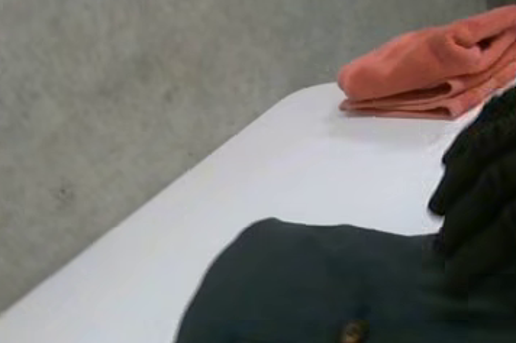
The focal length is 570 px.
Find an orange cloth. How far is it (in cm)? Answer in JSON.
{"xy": [441, 68], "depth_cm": 59.8}
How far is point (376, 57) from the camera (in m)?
0.677
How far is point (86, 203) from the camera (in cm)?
70.8
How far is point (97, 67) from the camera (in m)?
0.737
